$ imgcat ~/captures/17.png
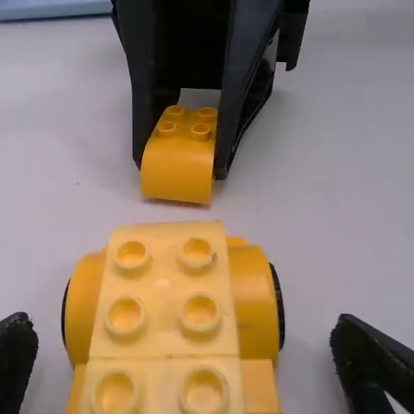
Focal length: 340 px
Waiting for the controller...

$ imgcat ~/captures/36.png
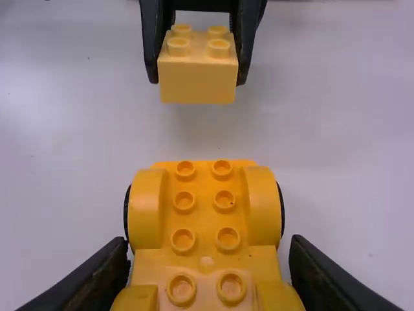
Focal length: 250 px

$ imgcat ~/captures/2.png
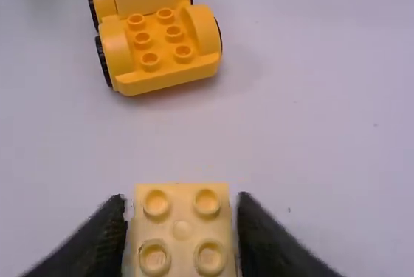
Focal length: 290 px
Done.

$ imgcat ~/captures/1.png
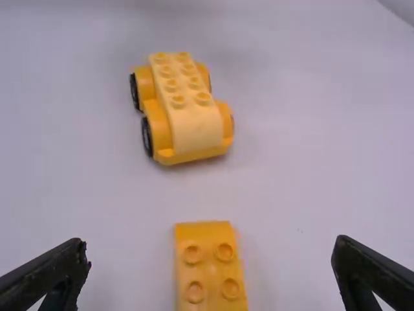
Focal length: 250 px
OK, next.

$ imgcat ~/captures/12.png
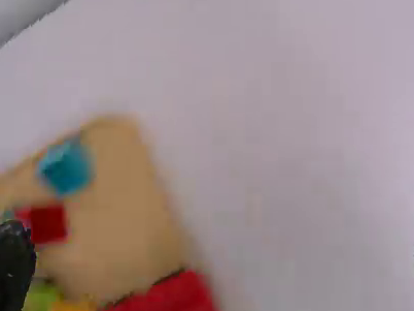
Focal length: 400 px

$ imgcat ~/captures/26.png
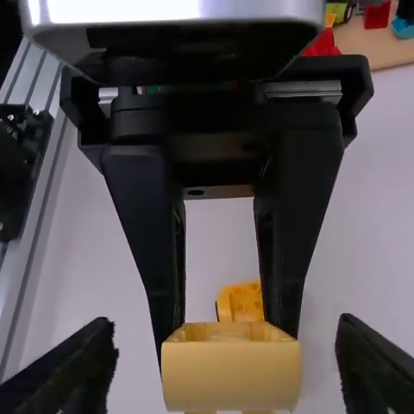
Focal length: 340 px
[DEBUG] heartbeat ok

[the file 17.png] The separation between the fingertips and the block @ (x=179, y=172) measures 3 inches.
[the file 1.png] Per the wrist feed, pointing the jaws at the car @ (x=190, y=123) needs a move up.
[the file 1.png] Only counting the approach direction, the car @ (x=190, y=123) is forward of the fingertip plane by 3 inches.
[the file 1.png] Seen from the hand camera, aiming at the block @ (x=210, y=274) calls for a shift down.
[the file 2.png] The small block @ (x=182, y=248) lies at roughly 3 inches from the camera.
